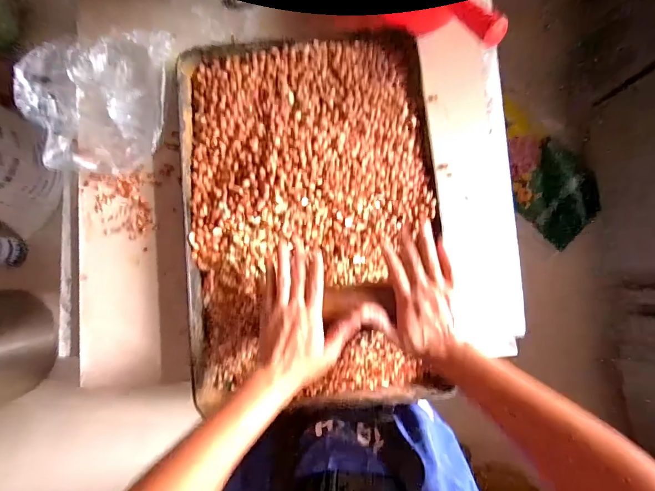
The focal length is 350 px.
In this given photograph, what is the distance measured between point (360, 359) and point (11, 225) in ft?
4.93

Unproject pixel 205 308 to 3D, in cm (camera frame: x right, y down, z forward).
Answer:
(-19.5, 10.1, 55.2)

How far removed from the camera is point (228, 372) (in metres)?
0.54

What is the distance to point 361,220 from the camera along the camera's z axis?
53.6cm

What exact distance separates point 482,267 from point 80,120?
2.388ft

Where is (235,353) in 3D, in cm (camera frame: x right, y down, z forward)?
(-14.5, 17.2, 54.7)

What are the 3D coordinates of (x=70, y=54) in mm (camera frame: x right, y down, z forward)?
(-434, -322, 584)

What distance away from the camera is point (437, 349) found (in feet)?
1.44

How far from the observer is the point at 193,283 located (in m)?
0.53

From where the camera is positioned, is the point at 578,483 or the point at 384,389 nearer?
the point at 578,483

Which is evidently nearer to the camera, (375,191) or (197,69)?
(375,191)

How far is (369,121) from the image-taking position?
0.56m

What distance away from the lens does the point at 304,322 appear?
0.46 meters

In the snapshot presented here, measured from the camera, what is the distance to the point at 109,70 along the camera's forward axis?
593 millimetres

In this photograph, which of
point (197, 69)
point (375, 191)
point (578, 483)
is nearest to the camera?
point (578, 483)

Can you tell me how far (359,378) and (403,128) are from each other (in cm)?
40.2

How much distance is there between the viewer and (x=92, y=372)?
21.02 inches

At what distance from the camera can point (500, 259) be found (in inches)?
23.07

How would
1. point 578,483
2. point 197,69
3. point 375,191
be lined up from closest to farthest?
point 578,483
point 375,191
point 197,69

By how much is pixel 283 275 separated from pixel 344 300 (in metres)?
0.09

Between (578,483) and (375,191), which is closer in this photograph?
(578,483)

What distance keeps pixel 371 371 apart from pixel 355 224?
23.0cm

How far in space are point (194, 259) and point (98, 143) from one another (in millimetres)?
262
